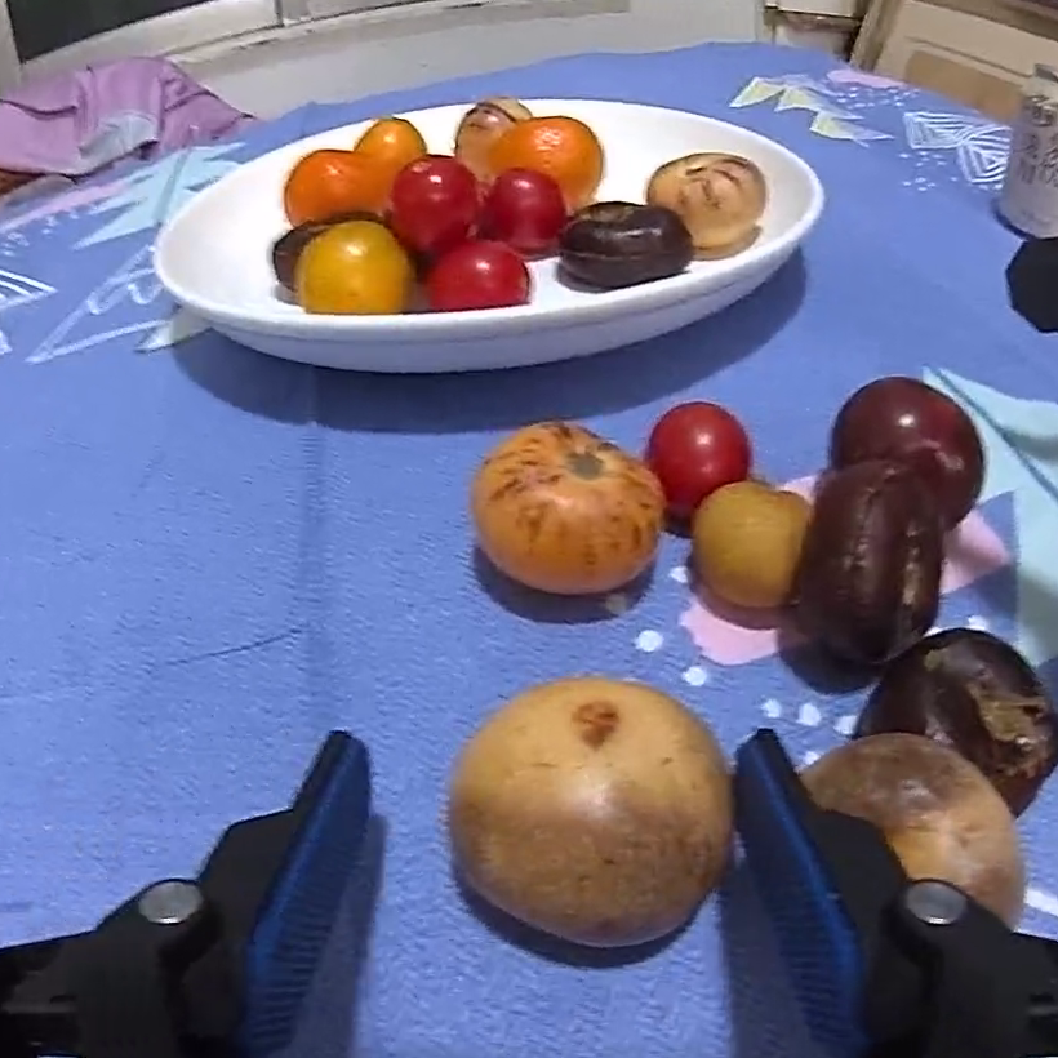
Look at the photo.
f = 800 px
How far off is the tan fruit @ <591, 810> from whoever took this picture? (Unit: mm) 105
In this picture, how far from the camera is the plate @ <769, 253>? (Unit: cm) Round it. 21
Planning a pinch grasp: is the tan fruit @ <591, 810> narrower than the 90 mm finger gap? yes
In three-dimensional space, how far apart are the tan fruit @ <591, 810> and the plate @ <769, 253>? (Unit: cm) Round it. 17
